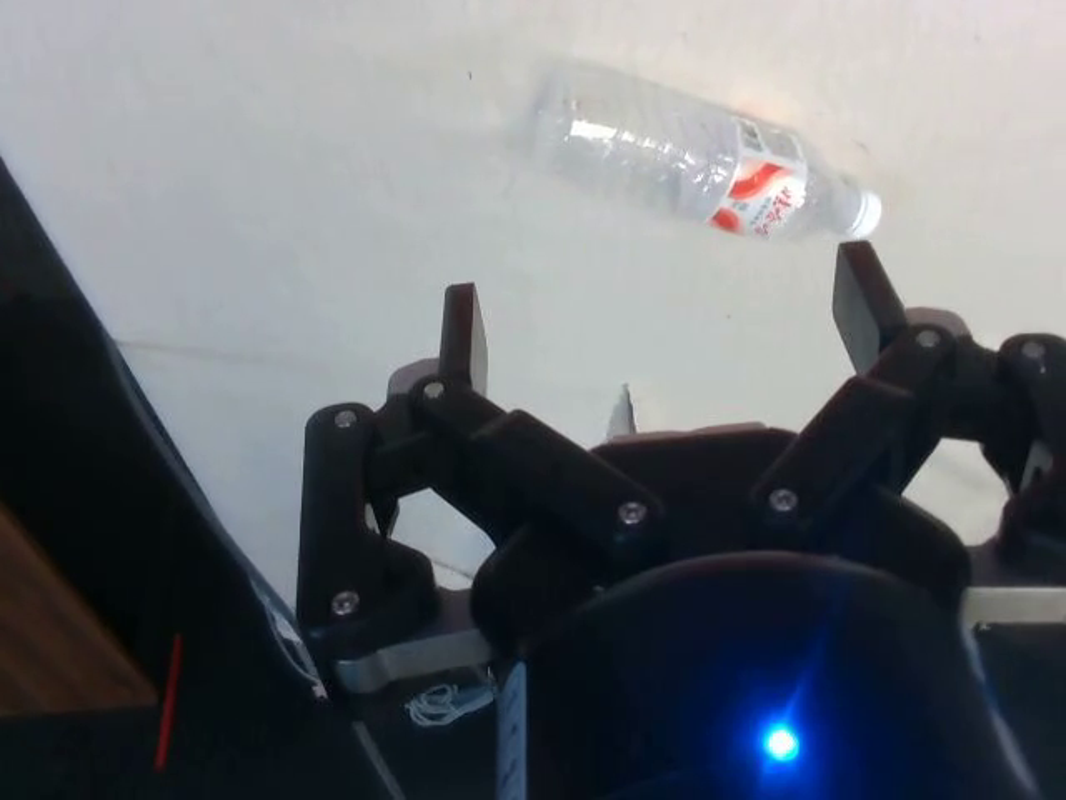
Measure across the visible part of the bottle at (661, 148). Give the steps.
Actual size ≈ 23.7 cm
Opposite edges: (526, 103), (878, 221)
Size in the image = √((878 - 526)² + (221 - 103)²) = 371 px
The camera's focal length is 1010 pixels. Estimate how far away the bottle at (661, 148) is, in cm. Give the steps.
Depth = focal length · actual size / size in the image = 1010 · 23.7 / 371 = 64.5 cm
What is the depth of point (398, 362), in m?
0.784
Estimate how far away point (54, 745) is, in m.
1.269
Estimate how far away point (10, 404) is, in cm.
137.1
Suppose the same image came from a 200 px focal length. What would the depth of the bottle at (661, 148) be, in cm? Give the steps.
Depth = focal length · actual size / size in the image = 200 · 23.7 / 371 = 12.8 cm
